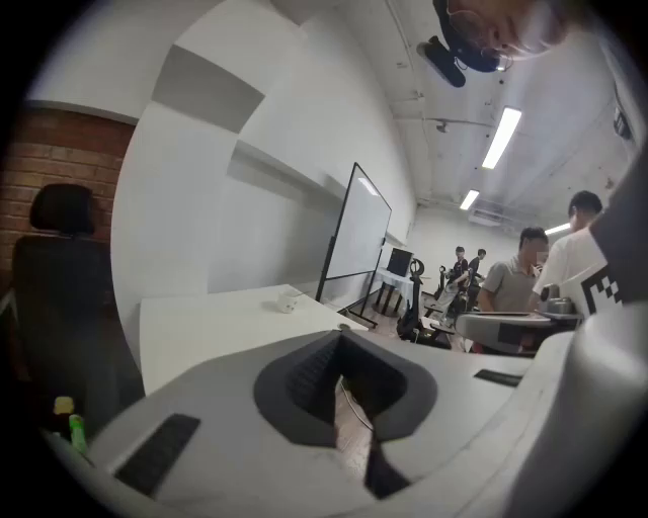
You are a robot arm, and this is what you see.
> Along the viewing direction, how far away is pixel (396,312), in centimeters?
Estimated at 272.9 centimeters.
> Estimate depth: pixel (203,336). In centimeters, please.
Roughly 36.2 centimeters.
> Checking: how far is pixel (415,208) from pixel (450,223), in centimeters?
Somewhere around 124.5 centimeters.
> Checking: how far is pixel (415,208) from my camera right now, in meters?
Close to 4.567 meters.
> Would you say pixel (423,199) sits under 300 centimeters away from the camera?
nope
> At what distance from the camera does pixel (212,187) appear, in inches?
Pixel (212,187) sits about 18.7 inches away.
